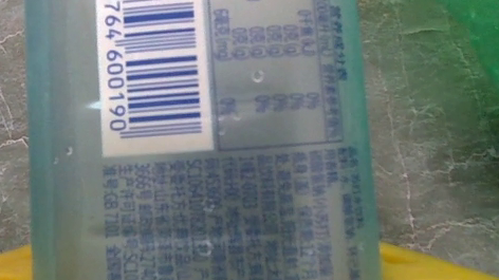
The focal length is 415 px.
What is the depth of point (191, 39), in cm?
5.8
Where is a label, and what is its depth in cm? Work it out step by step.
Pixel: (196, 168)
Edges: (28, 118), (365, 103)
Apparent span = √((365 - 28)² + (118 - 103)²) = 337 px
True span ≈ 5.0 cm
Depth = focal length · true span / apparent span = 415 · 5.0 / 337 = 6.2 cm
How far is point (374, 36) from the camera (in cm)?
10.9
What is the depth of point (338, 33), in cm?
6.1
